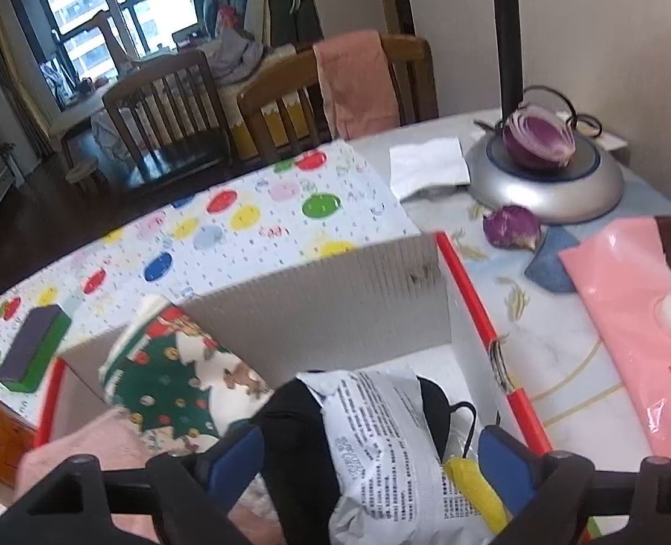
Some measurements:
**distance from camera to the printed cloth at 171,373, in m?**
The camera is 0.242 m from the printed cloth at 171,373.

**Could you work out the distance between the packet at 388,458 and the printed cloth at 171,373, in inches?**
Looks like 5.3 in.

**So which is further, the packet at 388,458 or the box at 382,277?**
That's the box.

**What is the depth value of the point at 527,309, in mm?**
The point at 527,309 sits about 332 mm away.

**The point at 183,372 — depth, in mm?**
It's roughly 245 mm from the lens.

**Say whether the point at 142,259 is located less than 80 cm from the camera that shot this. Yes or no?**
yes

